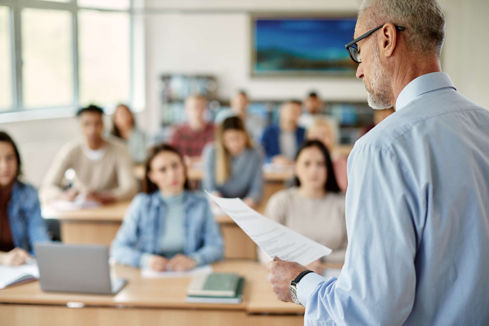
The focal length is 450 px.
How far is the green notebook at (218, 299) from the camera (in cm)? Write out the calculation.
Edges: (186, 300), (244, 281)
Real span: about 26.9 cm
Apparent span = sqrt((244 - 186)^2 + (300 - 281)^2) = 61 px
Depth = focal length * real span / apparent span = 450 * 26.9 / 61 = 198.4 cm
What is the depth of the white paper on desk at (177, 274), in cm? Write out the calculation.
Edges: (141, 273), (213, 270)
Real span: about 36.8 cm
Apparent span = sqrt((213 - 141)^2 + (273 - 270)^2) = 72 px
Depth = focal length * real span / apparent span = 450 * 36.8 / 72 = 230.0 cm
